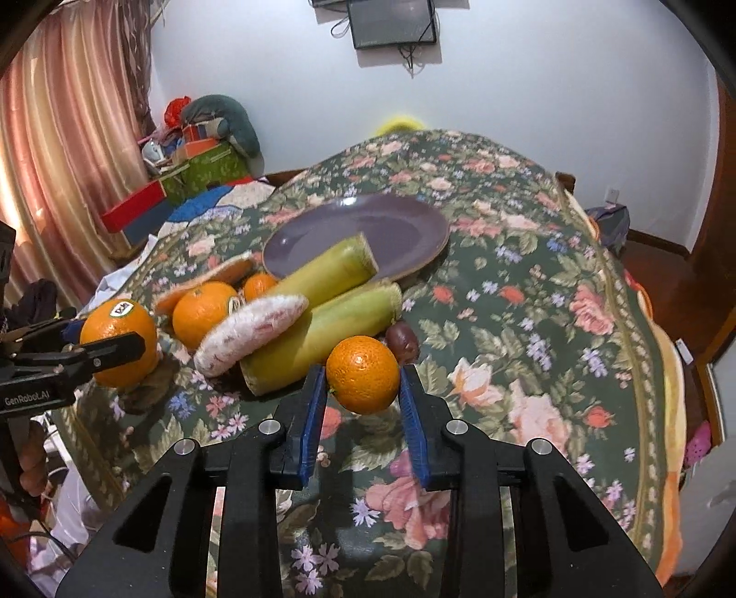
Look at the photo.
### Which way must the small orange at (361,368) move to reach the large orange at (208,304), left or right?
Left.

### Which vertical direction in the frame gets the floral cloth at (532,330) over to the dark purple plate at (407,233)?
Up.

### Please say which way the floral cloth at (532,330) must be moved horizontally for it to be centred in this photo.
Left.

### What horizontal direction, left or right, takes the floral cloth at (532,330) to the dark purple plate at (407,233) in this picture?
Left.

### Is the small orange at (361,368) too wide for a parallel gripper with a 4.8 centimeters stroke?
No.

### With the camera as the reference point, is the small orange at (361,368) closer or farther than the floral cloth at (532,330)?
Closer.

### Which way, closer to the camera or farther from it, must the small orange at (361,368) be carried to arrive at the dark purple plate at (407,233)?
Farther.

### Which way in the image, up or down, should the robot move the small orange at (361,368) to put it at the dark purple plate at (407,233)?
Up.

